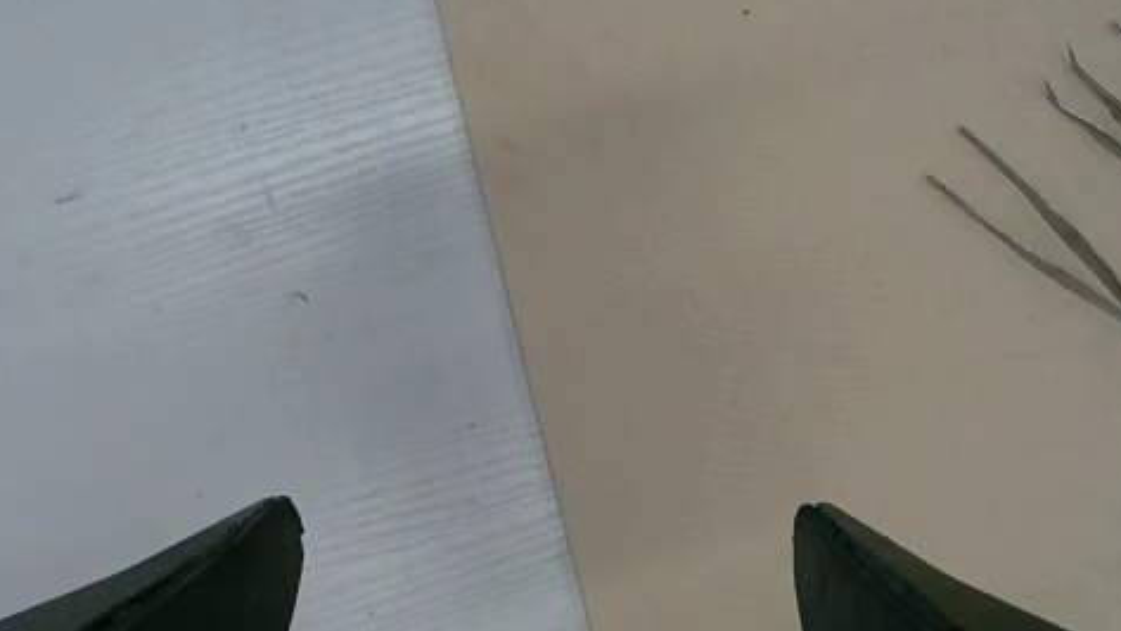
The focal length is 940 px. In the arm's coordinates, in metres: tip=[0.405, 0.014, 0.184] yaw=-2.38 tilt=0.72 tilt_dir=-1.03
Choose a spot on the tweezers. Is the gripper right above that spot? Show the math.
Tweezers: pixel (1115, 302)
Where the gripper would land: (477, 373)
Gap right in the picture ≈ 0.239 m
Gap up in the picture ≈ 0.023 m
Picture right, in the arm's axes = (cos(yaw), sin(yaw)) = (cos(-2.38), sin(-2.38)) = (-0.724, -0.690)
Picture up, in the arm's axes = (-sin(yaw), cos(yaw)) = (0.690, -0.724)
Move = gap right * picture right + gap up * picture up = 0.239 * (-0.724, -0.690) + 0.023 * (0.690, -0.724) = (-0.157, -0.182) m
New position = tip + move = (0.405, 0.014) + (-0.157, -0.182) = (0.248, -0.168) m
Distance to move = sqrt((-0.157)^2 + (-0.182)^2) = 0.240 m
Lined up (within 0.02 m)? 0.240 >= 0.02, so no
